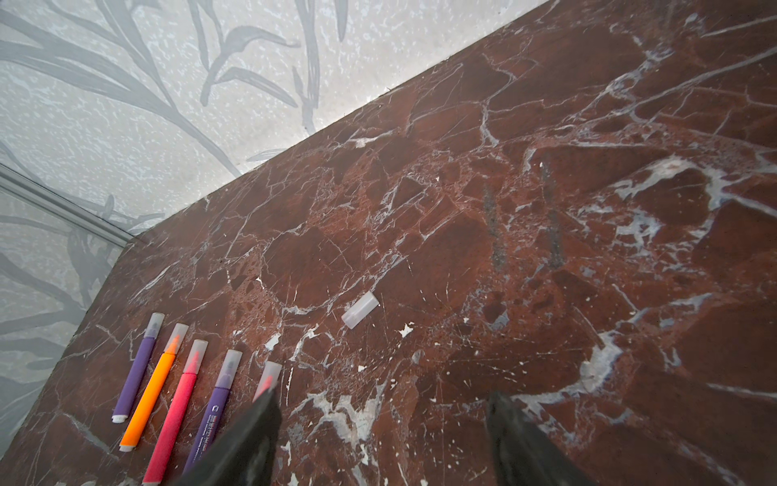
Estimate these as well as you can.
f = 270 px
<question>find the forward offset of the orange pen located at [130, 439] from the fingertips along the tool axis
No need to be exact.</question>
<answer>about 12 cm</answer>
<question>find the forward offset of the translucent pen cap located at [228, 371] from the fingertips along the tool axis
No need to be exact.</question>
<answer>about 14 cm</answer>
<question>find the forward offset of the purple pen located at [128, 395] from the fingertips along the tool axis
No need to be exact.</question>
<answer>about 17 cm</answer>
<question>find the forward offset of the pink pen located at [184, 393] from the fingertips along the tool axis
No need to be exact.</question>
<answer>about 14 cm</answer>
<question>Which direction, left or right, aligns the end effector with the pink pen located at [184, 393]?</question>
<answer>left</answer>
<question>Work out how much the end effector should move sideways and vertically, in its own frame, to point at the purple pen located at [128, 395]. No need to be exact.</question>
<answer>left by 33 cm, down by 23 cm</answer>
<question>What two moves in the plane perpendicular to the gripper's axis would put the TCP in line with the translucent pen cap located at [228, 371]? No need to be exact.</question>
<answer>left by 17 cm, down by 16 cm</answer>
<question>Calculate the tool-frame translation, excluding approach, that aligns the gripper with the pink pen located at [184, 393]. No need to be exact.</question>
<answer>left by 22 cm, down by 19 cm</answer>
